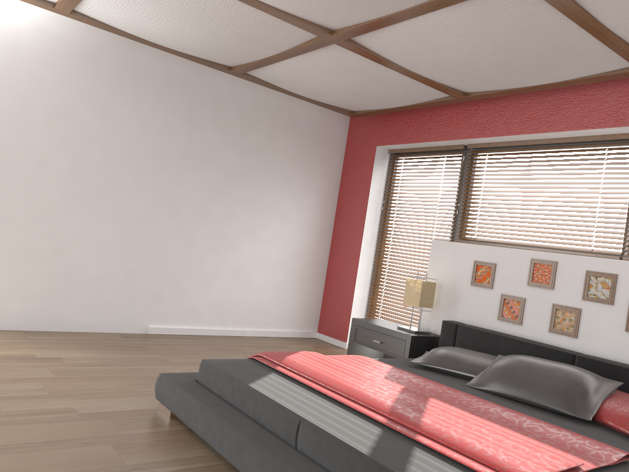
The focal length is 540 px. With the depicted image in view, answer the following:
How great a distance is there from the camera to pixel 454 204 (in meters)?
4.99

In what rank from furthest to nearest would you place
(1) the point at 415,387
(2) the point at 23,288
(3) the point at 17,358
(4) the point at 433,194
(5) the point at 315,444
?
1. (4) the point at 433,194
2. (2) the point at 23,288
3. (3) the point at 17,358
4. (1) the point at 415,387
5. (5) the point at 315,444

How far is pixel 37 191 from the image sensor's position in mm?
4206

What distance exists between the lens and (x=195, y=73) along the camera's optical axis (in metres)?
4.90

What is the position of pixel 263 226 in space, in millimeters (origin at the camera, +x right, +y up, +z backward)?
(-507, 95, -5449)

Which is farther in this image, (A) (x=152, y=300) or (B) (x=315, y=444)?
(A) (x=152, y=300)

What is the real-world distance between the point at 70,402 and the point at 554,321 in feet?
10.1

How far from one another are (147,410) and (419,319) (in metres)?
2.35

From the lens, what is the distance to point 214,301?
519 cm

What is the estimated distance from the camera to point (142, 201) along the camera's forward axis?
4.70 meters

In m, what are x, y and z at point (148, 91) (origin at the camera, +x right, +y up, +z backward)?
(-1.42, 1.24, -4.66)

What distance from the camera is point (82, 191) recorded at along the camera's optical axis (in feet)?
14.4

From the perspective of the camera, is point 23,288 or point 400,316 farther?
point 400,316

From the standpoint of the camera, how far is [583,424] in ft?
8.96

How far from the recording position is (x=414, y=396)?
2.58m

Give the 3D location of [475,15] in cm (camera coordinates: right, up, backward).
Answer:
(87, 119, -295)

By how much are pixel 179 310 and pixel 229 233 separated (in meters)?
0.86

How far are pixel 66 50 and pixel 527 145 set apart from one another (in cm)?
375

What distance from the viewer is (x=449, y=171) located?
5.04 meters

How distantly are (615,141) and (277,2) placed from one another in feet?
8.44

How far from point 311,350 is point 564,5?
360 centimetres

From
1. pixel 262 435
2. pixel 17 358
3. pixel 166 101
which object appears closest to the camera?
pixel 262 435
